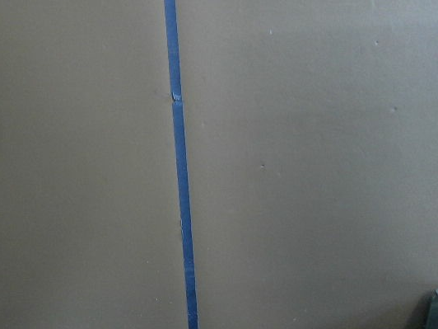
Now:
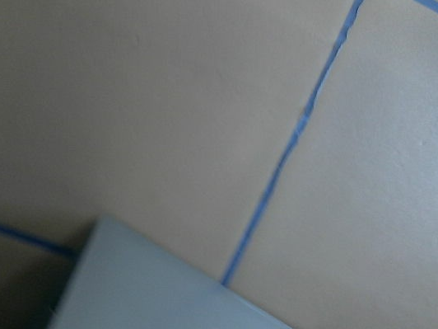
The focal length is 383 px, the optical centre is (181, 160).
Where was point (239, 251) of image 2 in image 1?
out of view
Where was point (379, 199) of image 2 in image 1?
out of view
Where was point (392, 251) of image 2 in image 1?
out of view
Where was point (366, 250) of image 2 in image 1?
out of view
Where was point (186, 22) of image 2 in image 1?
[423, 52]
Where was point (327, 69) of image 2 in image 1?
out of view
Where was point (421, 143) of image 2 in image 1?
out of view
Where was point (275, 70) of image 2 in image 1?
out of view
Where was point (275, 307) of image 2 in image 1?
out of view
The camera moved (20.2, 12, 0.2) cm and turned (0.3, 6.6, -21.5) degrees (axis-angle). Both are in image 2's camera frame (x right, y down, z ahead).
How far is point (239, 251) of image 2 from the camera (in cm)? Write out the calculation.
Same point in image 1: out of view, so can't triangulate
Depth ≈ 42.7 cm
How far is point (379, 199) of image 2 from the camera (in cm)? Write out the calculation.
Same point in image 1: out of view, so can't triangulate
Depth ≈ 43.5 cm
